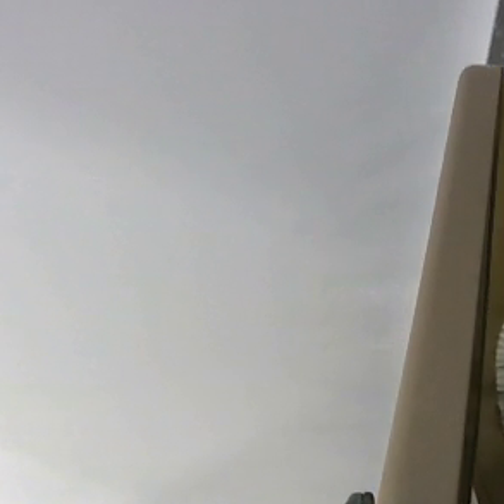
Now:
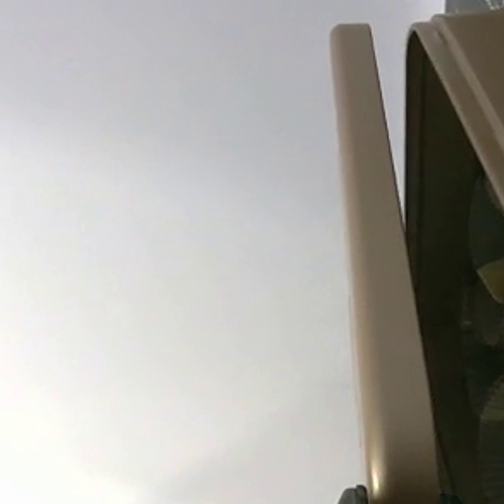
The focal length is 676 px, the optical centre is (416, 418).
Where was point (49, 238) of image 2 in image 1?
[66, 236]
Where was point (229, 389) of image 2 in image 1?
[226, 393]
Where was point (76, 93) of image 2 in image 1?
[115, 97]
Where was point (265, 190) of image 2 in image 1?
[288, 202]
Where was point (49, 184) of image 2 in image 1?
[74, 183]
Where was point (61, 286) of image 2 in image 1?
[71, 284]
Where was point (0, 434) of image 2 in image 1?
out of view
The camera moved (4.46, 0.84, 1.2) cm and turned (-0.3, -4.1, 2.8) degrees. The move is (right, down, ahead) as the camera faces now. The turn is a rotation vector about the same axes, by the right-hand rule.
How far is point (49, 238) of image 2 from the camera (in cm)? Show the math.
Same point in image 1: (66, 236)
Lens distortion: small
Corrected for the turn = (66, 236) rotated by (0.3, 4.1, -2.8) degrees = (117, 254)
Shift in x = 117 - 49 = 68 px
Pixels from centre = 117 - 416 = -299 px
Depth = (focal length * move right - pixels from centre * move ahead) / shift = (676 * 4.46 - (-299) * 1.2) / 68 = (3014.96 - (-358.8)) / 68 = 3373.76 / 68 = 49.6 cm
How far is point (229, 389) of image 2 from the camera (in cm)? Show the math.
Same point in image 1: (226, 393)
Lens distortion: small
Corrected for the turn = (226, 393) rotated by (0.3, 4.1, -2.8) degrees = (276, 398)
Shift in x = 276 - 229 = 47 px
Pixels from centre = 276 - 416 = -140 px
Depth = (focal length * move right - pixels from centre * move ahead) / shift = (676 * 4.46 - (-140) * 1.2) / 47 = (3014.96 - (-168)) / 47 = 3182.96 / 47 = 67.7 cm
